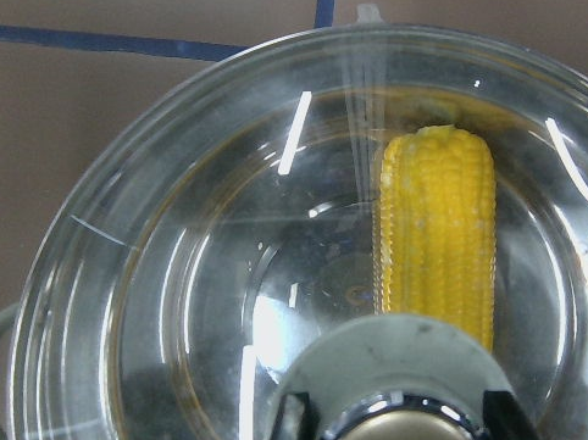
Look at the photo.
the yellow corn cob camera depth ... 23 cm
